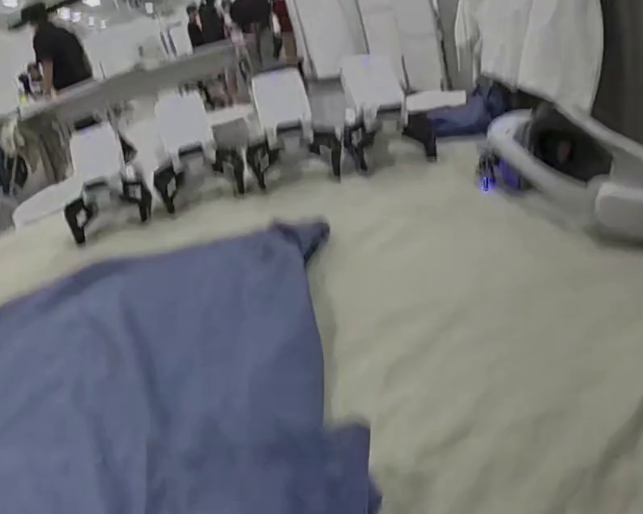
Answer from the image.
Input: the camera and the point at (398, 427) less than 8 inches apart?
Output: no
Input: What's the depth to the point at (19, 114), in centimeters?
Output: Looks like 206.2 centimeters.
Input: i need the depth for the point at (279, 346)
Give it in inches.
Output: 14.4 inches from the camera.
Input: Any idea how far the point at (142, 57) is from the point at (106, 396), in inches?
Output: Just about 113.8 inches.
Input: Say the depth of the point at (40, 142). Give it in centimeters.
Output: I'd estimate 224.0 centimeters.
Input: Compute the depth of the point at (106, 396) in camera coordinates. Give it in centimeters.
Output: Estimated at 34.1 centimeters.
